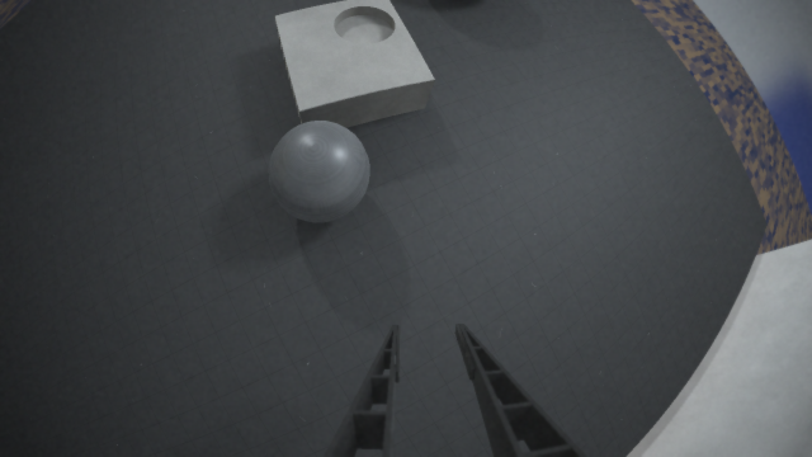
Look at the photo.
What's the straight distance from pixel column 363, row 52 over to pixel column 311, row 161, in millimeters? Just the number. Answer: 116
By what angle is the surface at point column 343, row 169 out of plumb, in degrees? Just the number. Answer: 53
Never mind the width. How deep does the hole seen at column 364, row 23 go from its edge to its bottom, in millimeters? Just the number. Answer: 11
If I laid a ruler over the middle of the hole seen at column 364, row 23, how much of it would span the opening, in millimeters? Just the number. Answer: 52
